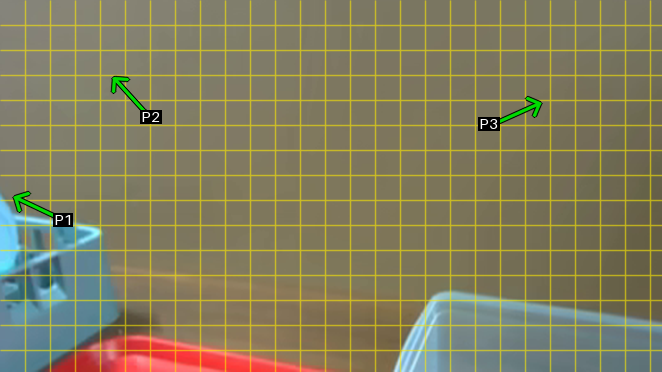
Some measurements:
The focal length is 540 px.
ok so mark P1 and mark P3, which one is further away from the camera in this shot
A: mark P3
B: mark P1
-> B: mark P1
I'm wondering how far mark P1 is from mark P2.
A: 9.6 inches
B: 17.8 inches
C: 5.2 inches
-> A: 9.6 inches
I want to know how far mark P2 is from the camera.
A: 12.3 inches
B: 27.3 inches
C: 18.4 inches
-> B: 27.3 inches
